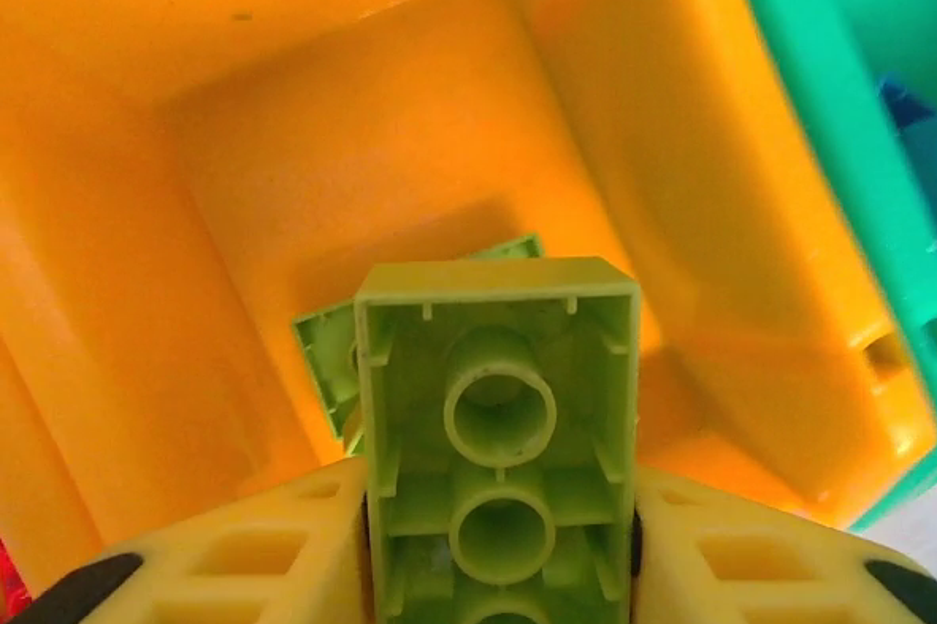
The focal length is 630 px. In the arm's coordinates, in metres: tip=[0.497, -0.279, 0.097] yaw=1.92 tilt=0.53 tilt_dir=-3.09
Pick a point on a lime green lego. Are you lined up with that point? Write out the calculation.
Lime green lego: pixel (500, 422)
Going straight down, the gripper lands at: (502, 494)
Error right in the picture: about -0.002 m
Error up in the picture: about 0.014 m
Picture right, in the arm's axes = (cos(yaw), sin(yaw)) = (cos(1.92), sin(1.92)) = (-0.342, 0.940)
Picture up, in the arm's axes = (-sin(yaw), cos(yaw)) = (-0.940, -0.342)
Move = error right * picture right + error up * picture up = -0.002 * (-0.342, 0.940) + 0.014 * (-0.940, -0.342) = (-0.012, -0.007) m
Target = tip + move = (0.497, -0.279) + (-0.012, -0.007) = (0.485, -0.286) m
Length of the move = sqrt((-0.012)^2 + (-0.007)^2) = 0.014 m
Lined up (within 0.02 m)? 0.014 < 0.02, so yes
